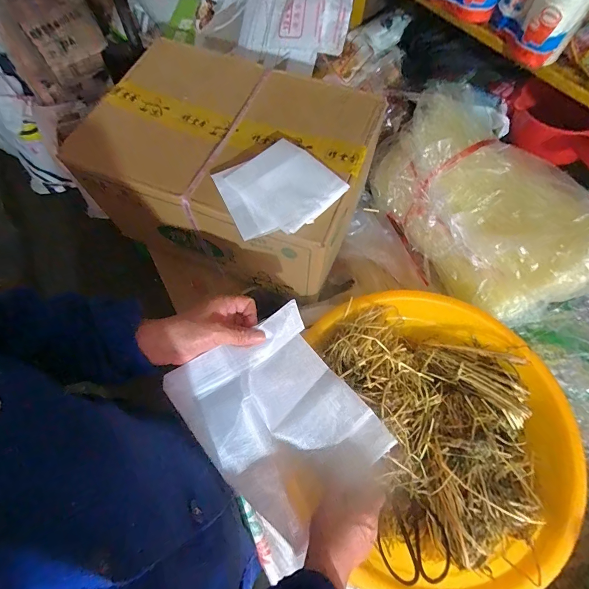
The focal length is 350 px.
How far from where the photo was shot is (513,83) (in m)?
0.667

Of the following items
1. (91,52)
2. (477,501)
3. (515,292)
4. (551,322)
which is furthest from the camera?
(91,52)

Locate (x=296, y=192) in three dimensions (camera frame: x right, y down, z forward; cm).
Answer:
(0.2, -14.1, 48.0)

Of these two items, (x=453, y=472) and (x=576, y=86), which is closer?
(x=453, y=472)

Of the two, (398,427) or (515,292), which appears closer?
(398,427)

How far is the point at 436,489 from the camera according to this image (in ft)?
1.552

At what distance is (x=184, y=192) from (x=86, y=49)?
1.120 metres

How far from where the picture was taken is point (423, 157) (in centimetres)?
62.2

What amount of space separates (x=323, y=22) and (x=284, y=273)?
0.563m

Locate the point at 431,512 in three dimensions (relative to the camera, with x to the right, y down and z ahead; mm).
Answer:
(193, 306, 486)

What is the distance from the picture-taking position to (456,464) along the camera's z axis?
18.61 inches

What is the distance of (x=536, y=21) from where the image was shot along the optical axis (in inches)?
19.81

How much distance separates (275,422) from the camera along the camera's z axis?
17.08 inches

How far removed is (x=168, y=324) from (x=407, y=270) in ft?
1.685

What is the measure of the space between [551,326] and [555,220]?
251 millimetres

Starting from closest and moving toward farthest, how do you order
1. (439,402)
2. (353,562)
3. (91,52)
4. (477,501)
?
(353,562)
(477,501)
(439,402)
(91,52)

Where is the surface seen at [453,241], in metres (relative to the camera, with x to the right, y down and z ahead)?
(0.291, -0.097, 0.632)

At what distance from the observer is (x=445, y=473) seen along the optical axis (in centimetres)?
47.0

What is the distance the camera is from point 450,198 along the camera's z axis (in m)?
0.628

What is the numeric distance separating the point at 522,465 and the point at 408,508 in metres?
0.171

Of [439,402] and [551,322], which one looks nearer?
[439,402]

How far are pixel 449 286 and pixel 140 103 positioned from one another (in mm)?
637

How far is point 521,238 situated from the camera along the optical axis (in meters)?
0.560
